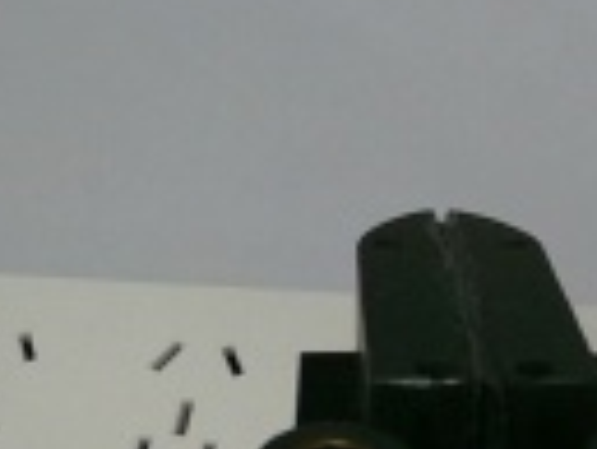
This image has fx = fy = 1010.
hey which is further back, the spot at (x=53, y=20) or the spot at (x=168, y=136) spot at (x=53, y=20)
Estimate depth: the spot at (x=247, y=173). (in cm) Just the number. 27.8
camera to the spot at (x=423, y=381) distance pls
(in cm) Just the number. 7.6
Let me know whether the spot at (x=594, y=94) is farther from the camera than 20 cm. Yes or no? yes
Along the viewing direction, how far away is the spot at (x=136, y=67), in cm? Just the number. 31.7
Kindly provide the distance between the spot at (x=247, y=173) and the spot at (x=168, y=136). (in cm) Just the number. 2.9
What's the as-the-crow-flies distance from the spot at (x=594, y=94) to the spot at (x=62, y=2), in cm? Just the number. 18.0
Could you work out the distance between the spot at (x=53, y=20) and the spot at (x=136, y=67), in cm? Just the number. 4.3
